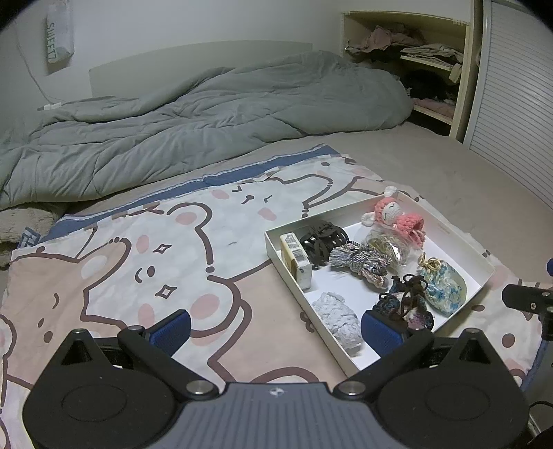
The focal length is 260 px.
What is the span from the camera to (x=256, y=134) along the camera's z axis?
77.6 centimetres

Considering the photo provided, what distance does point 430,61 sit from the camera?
79.3 centimetres

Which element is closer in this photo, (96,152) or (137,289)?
(137,289)

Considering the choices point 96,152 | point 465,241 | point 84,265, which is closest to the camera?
point 465,241

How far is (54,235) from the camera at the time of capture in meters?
0.437

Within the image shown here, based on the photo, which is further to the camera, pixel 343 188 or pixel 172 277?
pixel 343 188

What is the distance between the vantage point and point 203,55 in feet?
2.944

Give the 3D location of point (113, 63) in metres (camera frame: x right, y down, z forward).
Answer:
(-0.705, -0.825, 0.722)

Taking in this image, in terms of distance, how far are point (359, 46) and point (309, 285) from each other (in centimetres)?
145.6

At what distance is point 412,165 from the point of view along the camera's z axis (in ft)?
2.374

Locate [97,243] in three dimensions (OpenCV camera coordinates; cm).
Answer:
(-37.5, -1.9, 45.1)

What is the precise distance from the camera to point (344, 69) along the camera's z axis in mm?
1020

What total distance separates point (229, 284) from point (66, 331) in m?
0.300

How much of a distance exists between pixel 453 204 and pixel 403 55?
955 mm

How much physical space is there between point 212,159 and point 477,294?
74.8 centimetres

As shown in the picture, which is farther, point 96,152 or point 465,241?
point 96,152

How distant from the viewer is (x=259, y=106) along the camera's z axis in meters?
0.776

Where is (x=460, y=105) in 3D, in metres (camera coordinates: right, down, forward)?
(0.805, -0.644, 0.771)

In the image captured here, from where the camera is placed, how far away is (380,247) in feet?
1.299

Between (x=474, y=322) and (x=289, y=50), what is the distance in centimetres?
141.6

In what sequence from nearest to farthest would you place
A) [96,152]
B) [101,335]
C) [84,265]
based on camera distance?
[101,335]
[84,265]
[96,152]

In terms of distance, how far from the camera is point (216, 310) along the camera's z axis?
0.355 meters

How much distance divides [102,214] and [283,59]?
99.9 cm
